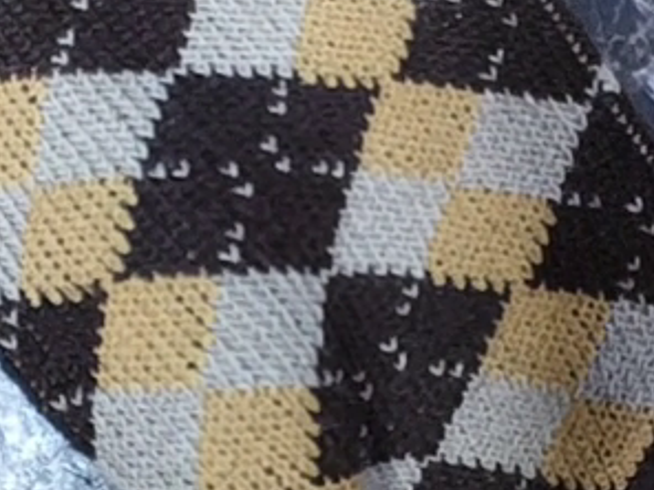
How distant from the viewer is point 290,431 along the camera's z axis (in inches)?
2.98

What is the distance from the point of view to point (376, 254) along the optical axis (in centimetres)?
8.6

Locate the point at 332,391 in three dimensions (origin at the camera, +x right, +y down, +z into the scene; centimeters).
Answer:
(0.1, 1.6, 8.0)

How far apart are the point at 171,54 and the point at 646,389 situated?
6.6 cm

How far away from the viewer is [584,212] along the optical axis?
83 millimetres

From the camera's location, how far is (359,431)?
0.083 metres

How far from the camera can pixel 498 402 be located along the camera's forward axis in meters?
0.085

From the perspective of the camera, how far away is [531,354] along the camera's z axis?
84mm

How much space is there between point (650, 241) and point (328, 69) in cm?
4.2

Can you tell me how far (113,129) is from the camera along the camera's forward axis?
7.8cm

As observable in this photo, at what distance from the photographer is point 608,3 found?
100 millimetres

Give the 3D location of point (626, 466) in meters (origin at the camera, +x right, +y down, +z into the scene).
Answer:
(0.035, 0.026, 0.081)

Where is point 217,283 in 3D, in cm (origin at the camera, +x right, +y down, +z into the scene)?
(-1.1, 0.4, 7.7)

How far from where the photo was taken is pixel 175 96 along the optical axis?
0.263 ft

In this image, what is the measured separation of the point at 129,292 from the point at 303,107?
0.028 m

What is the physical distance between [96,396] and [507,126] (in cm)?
5.4

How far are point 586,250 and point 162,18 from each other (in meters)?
0.054

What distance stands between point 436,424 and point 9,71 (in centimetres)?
6.3
